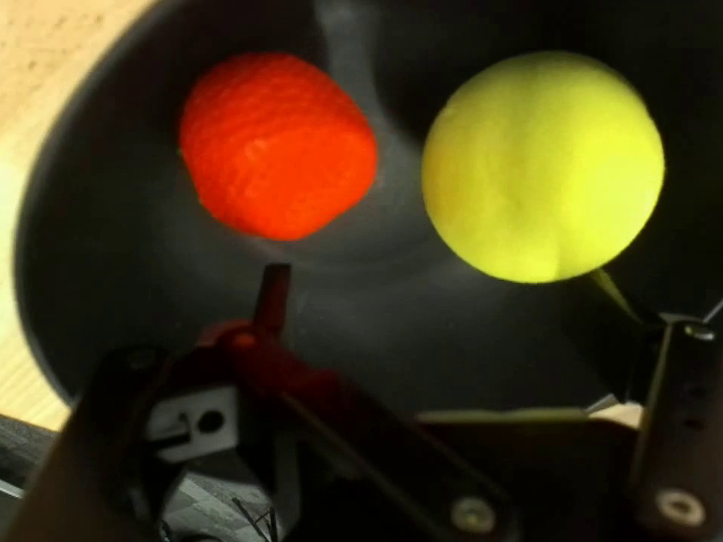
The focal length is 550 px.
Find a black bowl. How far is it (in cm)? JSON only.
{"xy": [443, 336], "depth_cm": 20.4}
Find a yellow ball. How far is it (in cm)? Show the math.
Pixel: (543, 166)
Edges: (488, 69), (594, 268)
Span in the image = sqrt((594 - 488)^2 + (268 - 69)^2) = 225 px
Actual span ≈ 5.4 cm
Depth = focal length * actual span / span in the image = 550 * 5.4 / 225 = 13.2 cm
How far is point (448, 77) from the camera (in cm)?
15.7
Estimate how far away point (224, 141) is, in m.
0.115
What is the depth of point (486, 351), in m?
0.201
